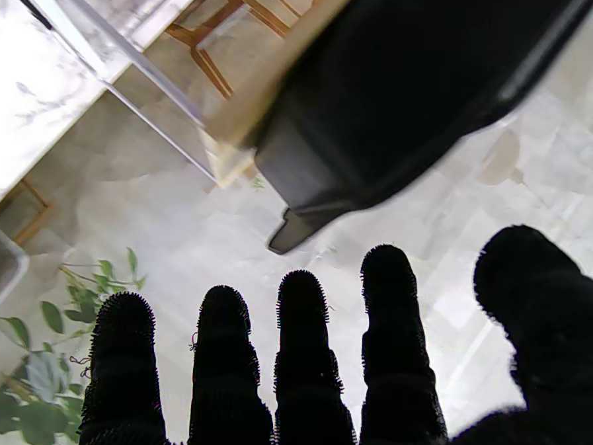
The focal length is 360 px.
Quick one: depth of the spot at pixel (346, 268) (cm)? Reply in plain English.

Maybe 64.7 centimetres.

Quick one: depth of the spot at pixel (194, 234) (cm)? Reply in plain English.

Maybe 62.0 centimetres.

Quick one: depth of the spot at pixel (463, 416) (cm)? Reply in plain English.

Maybe 67.8 centimetres.

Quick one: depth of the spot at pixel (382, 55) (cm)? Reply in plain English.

Maybe 13.0 centimetres.

